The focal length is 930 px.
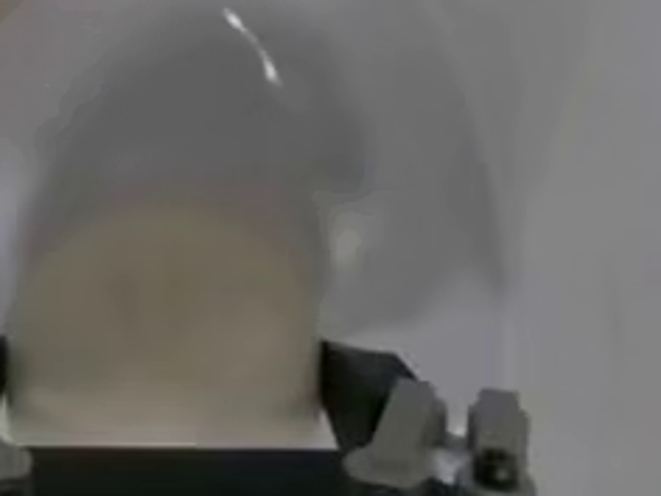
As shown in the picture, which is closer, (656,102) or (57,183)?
(57,183)

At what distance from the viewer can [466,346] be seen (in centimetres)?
25.8

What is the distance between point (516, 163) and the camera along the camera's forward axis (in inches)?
10.53

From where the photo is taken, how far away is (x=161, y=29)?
0.229 metres

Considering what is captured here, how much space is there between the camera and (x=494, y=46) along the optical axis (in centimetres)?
26.3

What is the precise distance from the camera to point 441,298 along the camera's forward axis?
25.5cm

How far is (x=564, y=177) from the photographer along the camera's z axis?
272 millimetres

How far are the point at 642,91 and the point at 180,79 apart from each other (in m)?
0.129

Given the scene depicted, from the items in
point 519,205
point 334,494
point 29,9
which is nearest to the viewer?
point 334,494

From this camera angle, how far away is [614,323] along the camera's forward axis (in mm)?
279

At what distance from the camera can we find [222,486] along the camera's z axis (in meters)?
0.163

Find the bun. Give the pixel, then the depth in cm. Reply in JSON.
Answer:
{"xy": [163, 312], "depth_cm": 22.8}

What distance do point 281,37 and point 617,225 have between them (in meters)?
0.108

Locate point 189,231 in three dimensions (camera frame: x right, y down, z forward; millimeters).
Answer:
(-36, -4, 233)

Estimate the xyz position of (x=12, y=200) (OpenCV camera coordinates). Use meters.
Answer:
(-0.080, -0.011, 0.225)

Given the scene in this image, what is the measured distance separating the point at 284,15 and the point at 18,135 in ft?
0.243
